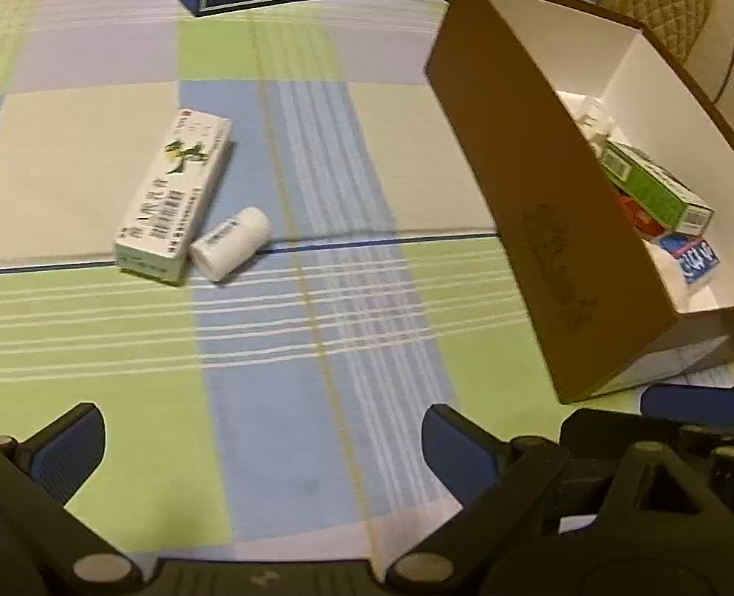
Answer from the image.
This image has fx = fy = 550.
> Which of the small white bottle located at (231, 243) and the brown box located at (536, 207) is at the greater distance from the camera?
brown box
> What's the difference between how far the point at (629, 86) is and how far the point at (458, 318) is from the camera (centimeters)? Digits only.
17.6
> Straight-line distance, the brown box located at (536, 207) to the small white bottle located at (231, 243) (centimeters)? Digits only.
20.7
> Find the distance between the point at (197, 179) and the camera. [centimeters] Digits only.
32.7
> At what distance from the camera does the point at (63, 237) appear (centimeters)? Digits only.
30.5
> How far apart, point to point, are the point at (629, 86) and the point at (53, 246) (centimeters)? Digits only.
58.9
